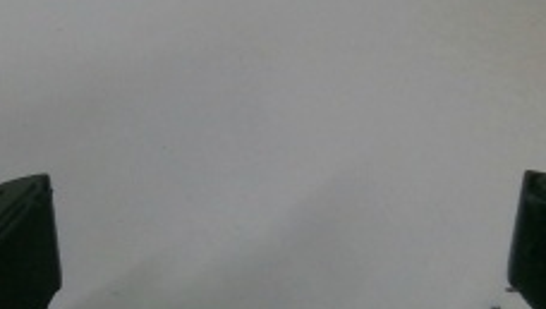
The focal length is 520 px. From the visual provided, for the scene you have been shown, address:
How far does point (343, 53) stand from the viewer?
0.636ft

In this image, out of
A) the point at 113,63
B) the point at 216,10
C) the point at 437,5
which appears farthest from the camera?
the point at 437,5

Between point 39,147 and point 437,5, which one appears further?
point 437,5

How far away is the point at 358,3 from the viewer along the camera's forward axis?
0.21m

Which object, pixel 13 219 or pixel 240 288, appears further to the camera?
pixel 240 288

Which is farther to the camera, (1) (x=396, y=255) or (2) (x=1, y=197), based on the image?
(1) (x=396, y=255)

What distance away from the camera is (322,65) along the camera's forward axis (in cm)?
18.7

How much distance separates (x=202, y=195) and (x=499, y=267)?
0.09 meters

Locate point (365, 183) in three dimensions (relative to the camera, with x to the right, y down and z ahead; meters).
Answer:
(0.027, 0.009, 0.160)

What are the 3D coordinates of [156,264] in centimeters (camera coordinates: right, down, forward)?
(-3.0, 2.8, 13.0)

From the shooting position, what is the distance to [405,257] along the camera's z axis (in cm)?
14.7

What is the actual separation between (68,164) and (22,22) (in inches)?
2.42

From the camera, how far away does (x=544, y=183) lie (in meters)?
0.09

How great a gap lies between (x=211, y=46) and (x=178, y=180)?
0.06 meters

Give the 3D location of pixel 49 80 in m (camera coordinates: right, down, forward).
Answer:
(-0.070, -0.023, 0.158)

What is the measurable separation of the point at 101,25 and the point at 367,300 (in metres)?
0.12

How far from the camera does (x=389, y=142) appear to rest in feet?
0.56

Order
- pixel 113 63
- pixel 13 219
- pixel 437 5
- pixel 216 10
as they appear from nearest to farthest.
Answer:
1. pixel 13 219
2. pixel 113 63
3. pixel 216 10
4. pixel 437 5

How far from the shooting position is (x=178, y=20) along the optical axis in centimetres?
18.6

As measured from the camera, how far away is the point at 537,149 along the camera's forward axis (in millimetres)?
184

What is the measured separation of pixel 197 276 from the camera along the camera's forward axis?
0.13m

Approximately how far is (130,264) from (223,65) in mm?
78

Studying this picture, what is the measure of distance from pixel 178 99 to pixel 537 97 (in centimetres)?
13.3
